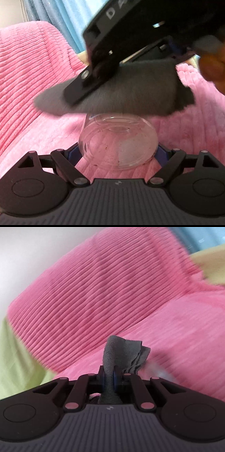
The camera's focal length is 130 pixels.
Input: Determine whether the blue curtain located at (70, 20) is positioned farther from the camera than point (37, 56). Write 1 for yes and 0 for no.
Output: 1
Input: Determine whether point (58, 128) is positioned farther from the camera than the folded grey cloth located at (118, 90). Write 1 for yes and 0 for no.
Output: 1
Input: Determine whether point (177, 137) is positioned farther from the camera than the pink ribbed plush blanket located at (23, 77). Write 1 for yes and 0 for no.
Output: 0
Input: Determine whether point (150, 81) is positioned farther from the camera than point (200, 114). Write 1 for yes and 0 for no.
Output: 0
Input: Determine whether point (42, 58) is positioned farther from the camera than point (149, 153). Write 1 for yes and 0 for no.
Output: 1
